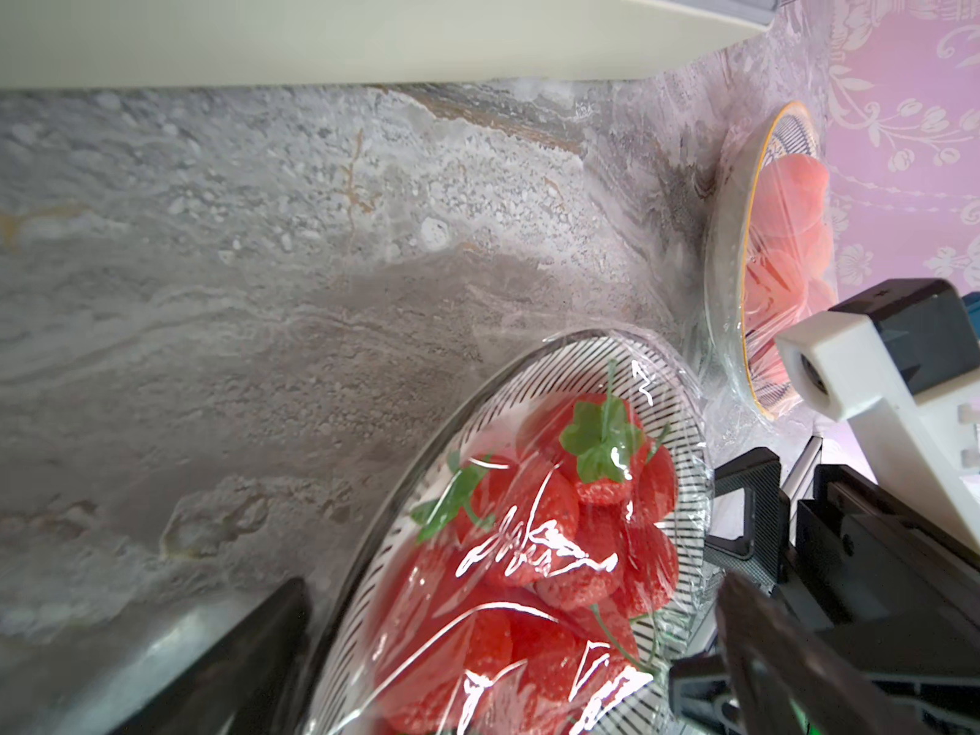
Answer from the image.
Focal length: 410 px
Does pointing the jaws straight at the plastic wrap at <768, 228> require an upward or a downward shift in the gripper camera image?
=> Up.
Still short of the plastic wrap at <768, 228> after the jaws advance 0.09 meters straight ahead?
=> Yep.
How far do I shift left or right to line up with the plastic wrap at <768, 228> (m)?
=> 0.164 meters to the right.
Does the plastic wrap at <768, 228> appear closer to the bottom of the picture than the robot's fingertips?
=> Nope.
